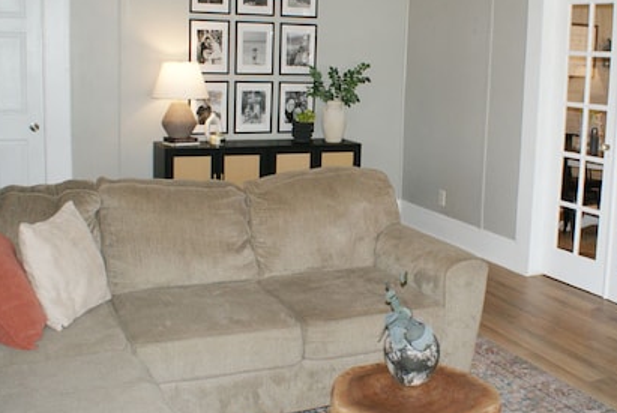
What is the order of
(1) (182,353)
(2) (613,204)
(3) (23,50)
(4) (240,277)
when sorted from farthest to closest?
(3) (23,50) → (2) (613,204) → (4) (240,277) → (1) (182,353)

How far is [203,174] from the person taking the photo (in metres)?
6.13

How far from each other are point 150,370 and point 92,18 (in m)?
3.72

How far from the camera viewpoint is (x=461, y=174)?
6.36m

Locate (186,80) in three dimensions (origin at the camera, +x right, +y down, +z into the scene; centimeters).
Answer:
(-89, -93, 598)

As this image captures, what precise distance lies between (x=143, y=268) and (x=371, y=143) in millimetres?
3821

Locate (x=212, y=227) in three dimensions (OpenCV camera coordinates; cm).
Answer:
(-44, 10, 377)

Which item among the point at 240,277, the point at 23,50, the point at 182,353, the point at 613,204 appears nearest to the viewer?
the point at 182,353

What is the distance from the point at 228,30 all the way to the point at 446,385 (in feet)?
14.9

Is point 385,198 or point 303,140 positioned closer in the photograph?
point 385,198

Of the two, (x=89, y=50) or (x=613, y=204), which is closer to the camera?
(x=613, y=204)

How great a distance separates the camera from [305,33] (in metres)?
6.74

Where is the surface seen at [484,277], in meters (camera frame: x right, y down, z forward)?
(0.79, 0.32, 3.58)

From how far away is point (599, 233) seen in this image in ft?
16.5

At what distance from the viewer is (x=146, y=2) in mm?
6169

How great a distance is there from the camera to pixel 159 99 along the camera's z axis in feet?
20.6

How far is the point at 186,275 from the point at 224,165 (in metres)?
2.57

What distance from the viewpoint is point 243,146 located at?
246 inches

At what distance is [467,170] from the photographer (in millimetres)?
6277

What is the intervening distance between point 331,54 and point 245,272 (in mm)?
3503

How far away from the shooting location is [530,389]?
3.68m

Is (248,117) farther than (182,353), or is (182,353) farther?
(248,117)

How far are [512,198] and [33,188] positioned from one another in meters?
3.41
